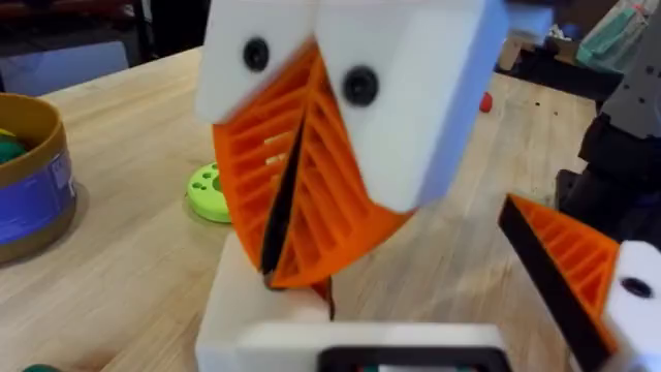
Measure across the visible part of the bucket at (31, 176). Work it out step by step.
Actual span ≈ 13.9 cm
Edge pixels: (39, 99), (39, 251)
Span in the image = 251 − 99 = 152 px
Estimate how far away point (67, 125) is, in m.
0.494
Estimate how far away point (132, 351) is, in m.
0.276
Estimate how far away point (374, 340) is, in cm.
8.5
